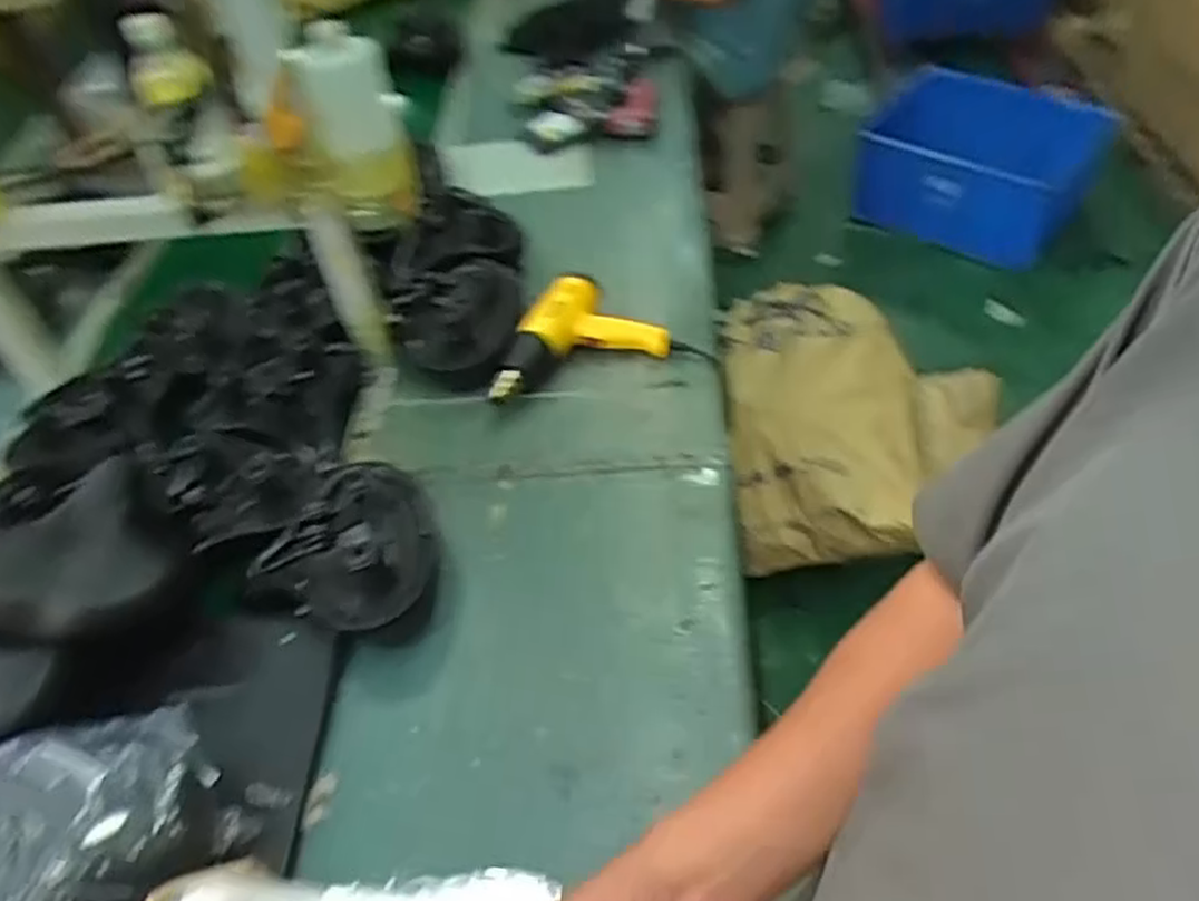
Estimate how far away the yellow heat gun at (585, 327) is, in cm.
128.7
